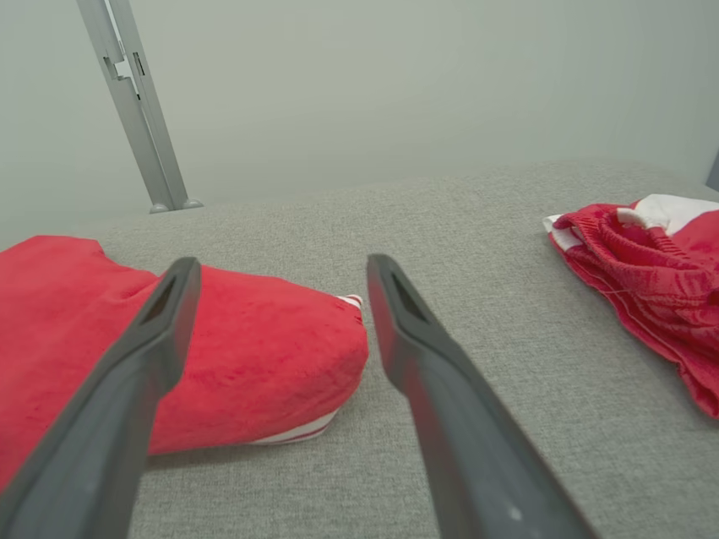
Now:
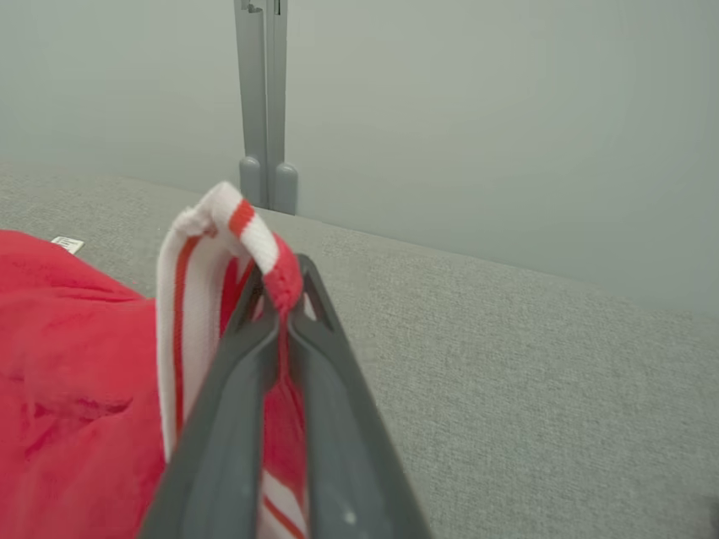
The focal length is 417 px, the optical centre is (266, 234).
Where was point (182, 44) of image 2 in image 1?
[71, 124]
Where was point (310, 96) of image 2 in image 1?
[191, 134]
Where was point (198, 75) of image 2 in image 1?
[92, 147]
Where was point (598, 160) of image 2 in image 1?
[419, 111]
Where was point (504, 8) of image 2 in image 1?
[306, 22]
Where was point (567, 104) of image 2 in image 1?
[378, 76]
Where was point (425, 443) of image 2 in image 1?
[327, 271]
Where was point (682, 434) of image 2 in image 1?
[509, 212]
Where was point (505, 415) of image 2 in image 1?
[382, 240]
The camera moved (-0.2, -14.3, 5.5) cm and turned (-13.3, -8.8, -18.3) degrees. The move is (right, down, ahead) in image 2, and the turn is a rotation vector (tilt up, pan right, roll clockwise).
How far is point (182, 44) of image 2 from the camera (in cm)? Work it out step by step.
Match in image 1: (71, 124)
Lens distortion: small
With the camera's turn undone = (71, 124) rotated by (13.3, 8.8, 18.3) degrees = (189, -29)
Parallax in y = -29 - 44 = -73 px
Pixels from centre = -29 - 234 = -263 px
Depth = (focal length × move down - pixels from centre × move ahead) / parallax = (417 × (-14.3) - (-263) × 5.5) / (-73) = (-5963.1 - (-1446.5)) / (-73) = -4516.6 / (-73) = 61.9 cm
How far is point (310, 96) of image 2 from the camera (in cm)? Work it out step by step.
Match in image 1: (191, 134)
Lens distortion: small
With the camera's turn undone = (191, 134) rotated by (13.3, 8.8, 18.3) degrees = (305, 16)
Parallax in y = 16 - 96 = -80 px
Pixels from centre = 16 - 234 = -218 px
Depth = (focal length × move down - pixels from centre × move ahead) / parallax = (417 × (-14.3) - (-218) × 5.5) / (-80) = (-5963.1 - (-1199)) / (-80) = -4764.1 / (-80) = 59.6 cm
